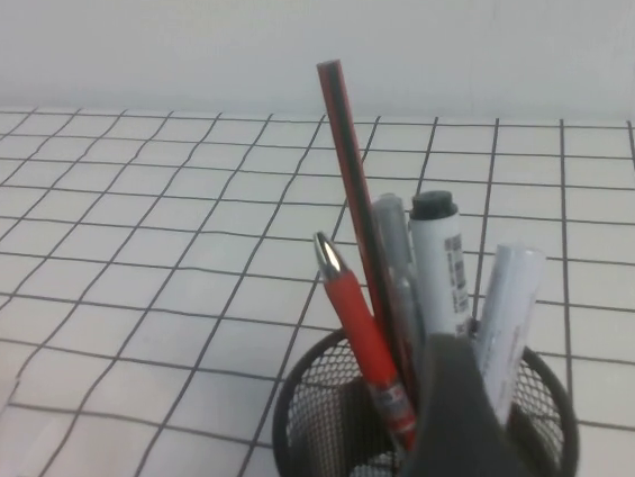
**Compute the depth of the grey pen seen at column 400, row 284 in camera coordinates.**
22.9 cm

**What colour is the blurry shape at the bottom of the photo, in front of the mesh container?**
Dark grey or black

**What distance separates pixel column 246, row 10 from the camera?**
57.6 cm

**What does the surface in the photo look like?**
It is a pale, whitish surface marked with a grid of dark lines.

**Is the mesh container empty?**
No, it has several long, thin items standing in it.

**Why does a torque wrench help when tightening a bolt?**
It lets you tighten the bolt to a set torque, so it is neither too loose nor too tight.

**closest to cam between pixel column 633, row 18 and pixel column 119, row 69?**
pixel column 633, row 18

**How far from pixel column 549, row 105 is the grey pen seen at column 400, row 284?**
37.6 cm

